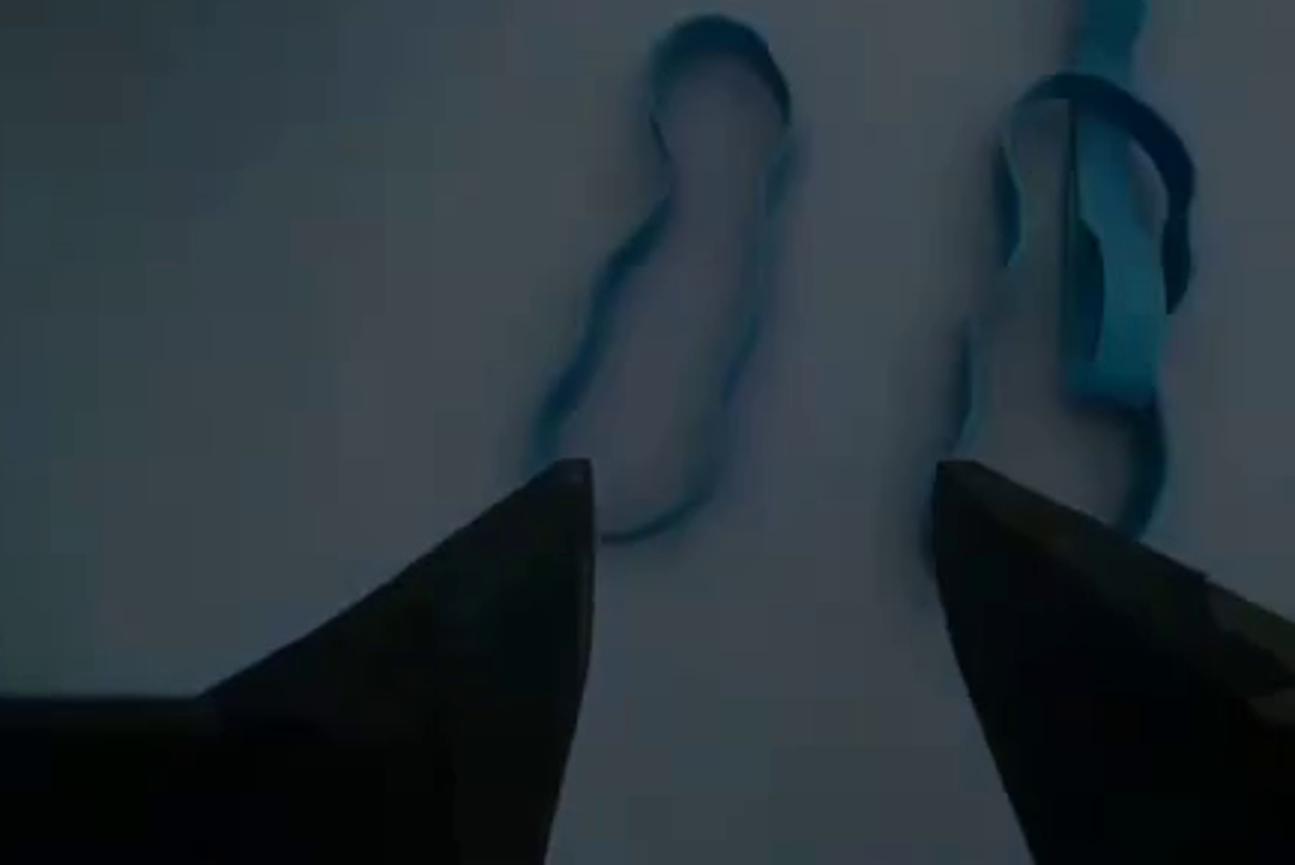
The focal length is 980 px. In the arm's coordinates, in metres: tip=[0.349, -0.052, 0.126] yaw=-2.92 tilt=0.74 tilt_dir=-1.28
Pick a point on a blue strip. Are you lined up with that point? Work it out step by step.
Blue strip: pixel (710, 40)
Spot straight below the gripper: (754, 617)
Gap right in the image ≈ -0.009 m
Gap up in the image ≈ 0.166 m
Image right, in the arm's axes = (cos(yaw), sin(yaw)) = (cos(-2.92), sin(-2.92)) = (-0.976, -0.220)
Image up, in the arm's axes = (-sin(yaw), cos(yaw)) = (0.220, -0.976)
Move = gap right · image right + gap up · image up = -0.009 · (-0.976, -0.220) + 0.166 · (0.220, -0.976) = (0.045, -0.160) m
Goal = tip + move = (0.349, -0.052) + (0.045, -0.160) = (0.394, -0.212) m
Distance to move = √(0.045² + (-0.160)²) = 0.166 m
Lined up (within 0.02 m)? 0.166 ≥ 0.02, so no
